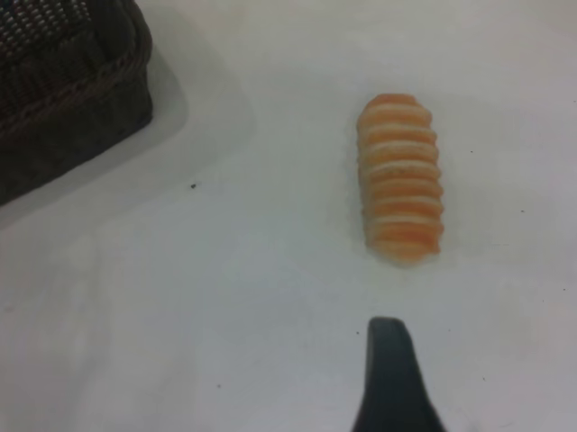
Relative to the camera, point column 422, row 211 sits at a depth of 41.5 cm.
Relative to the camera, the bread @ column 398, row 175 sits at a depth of 42.6 cm.
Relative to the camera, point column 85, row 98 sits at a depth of 41.2 cm.
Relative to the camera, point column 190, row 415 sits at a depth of 41.0 cm.
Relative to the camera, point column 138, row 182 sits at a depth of 49.8 cm.
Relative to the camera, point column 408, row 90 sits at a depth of 50.7 cm.
